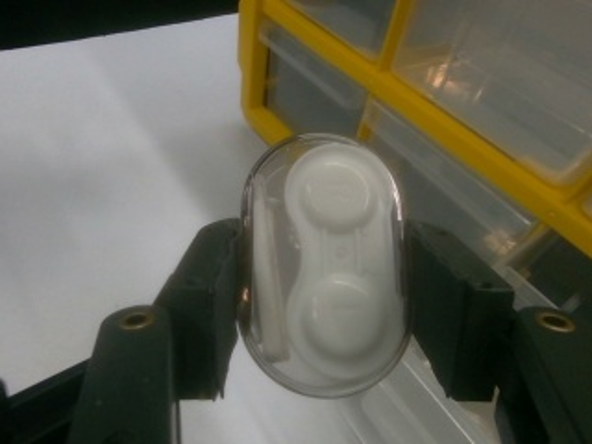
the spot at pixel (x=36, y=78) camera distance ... 38.9 cm.
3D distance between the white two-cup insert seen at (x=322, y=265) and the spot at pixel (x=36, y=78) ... 43.4 cm.
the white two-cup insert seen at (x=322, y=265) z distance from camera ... 7.9 cm.
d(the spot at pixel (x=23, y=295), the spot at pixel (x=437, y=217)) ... 26.2 cm.
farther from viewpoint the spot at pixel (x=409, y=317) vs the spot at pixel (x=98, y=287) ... The spot at pixel (x=98, y=287).
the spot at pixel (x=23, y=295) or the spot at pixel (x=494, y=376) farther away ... The spot at pixel (x=23, y=295).
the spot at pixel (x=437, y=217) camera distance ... 25.0 cm.
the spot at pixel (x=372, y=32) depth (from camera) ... 23.4 cm.
